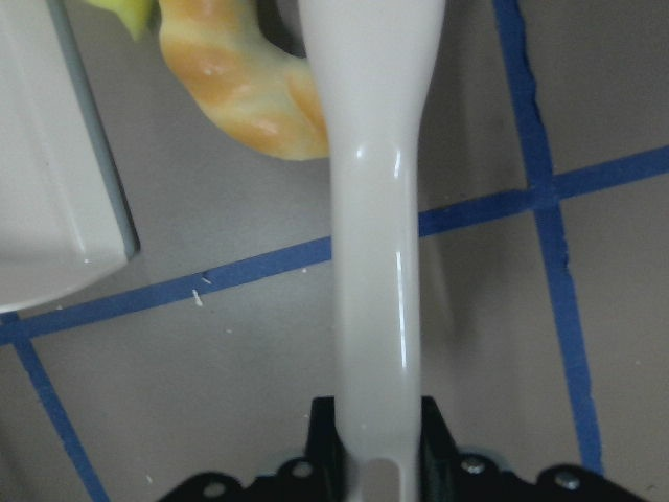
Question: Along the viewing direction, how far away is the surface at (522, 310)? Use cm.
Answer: 19.7

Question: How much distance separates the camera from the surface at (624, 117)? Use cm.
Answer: 17.3

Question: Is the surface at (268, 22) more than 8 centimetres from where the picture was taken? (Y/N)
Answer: Y.

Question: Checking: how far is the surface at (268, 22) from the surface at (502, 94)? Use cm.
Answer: 8.8

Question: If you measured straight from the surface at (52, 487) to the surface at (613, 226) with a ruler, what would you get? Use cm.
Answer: 29.1

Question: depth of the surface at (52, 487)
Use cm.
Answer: 24.9

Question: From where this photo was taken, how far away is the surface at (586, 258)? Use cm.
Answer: 18.9

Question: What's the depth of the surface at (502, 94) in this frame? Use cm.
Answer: 17.4

